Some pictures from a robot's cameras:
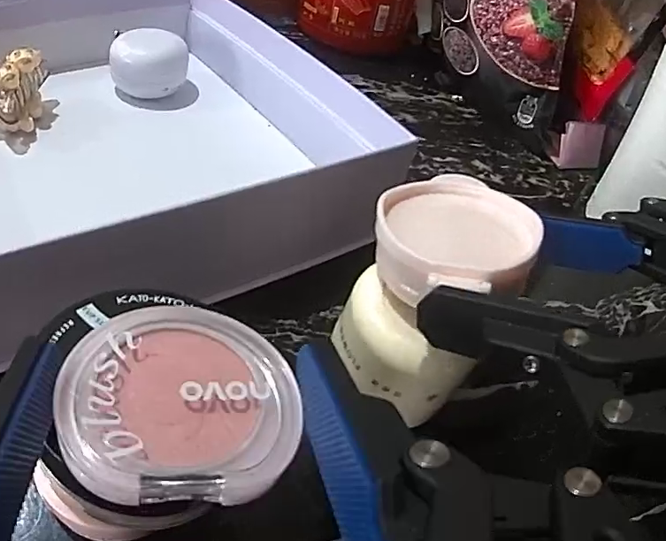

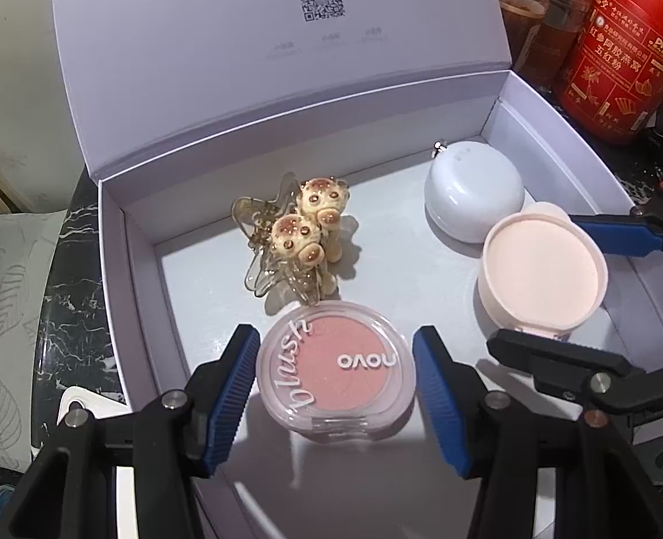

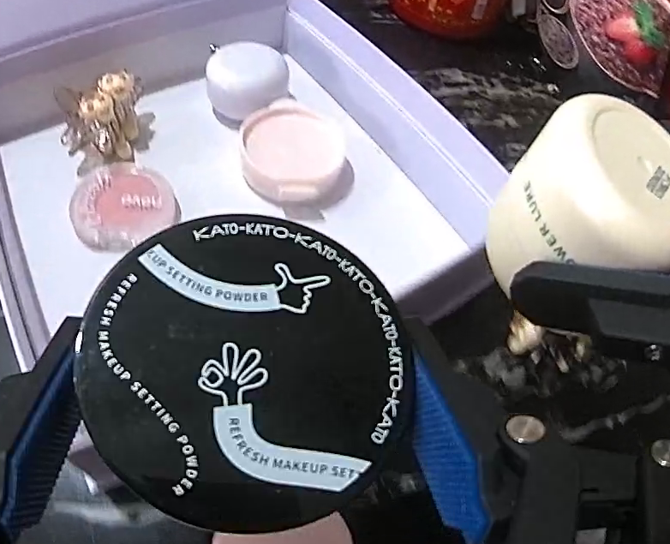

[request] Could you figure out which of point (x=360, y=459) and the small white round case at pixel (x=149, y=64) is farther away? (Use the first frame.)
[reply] small white round case at pixel (x=149, y=64)
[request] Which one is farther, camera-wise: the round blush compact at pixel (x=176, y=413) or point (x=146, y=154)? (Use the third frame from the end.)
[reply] point (x=146, y=154)
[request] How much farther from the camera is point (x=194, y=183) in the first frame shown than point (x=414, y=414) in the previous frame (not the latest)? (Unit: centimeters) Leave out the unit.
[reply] 13.2
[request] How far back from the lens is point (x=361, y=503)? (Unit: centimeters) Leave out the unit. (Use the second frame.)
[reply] 12.1
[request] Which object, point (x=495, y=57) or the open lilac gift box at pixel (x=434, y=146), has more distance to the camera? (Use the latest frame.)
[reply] point (x=495, y=57)
